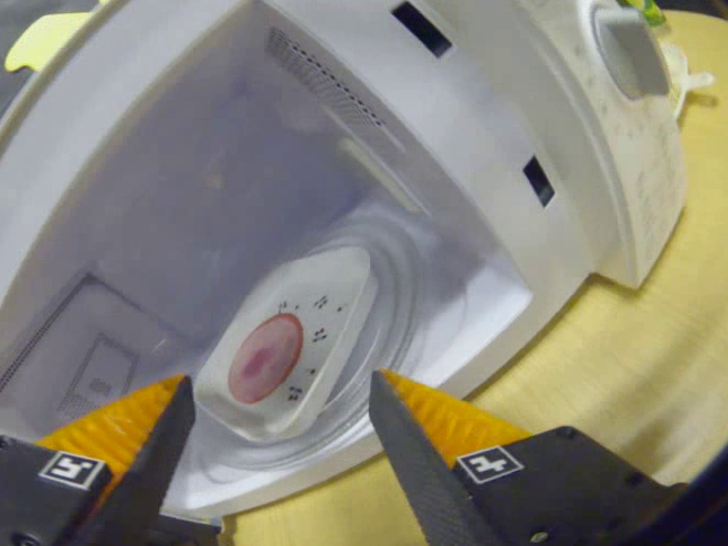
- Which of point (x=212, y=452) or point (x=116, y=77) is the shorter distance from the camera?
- point (x=116, y=77)
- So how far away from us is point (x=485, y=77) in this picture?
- 103 mm
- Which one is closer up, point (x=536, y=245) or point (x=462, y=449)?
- point (x=462, y=449)
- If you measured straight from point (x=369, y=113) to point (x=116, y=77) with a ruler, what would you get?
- 85 mm
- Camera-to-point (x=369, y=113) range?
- 115 mm
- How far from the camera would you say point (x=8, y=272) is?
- 73 mm
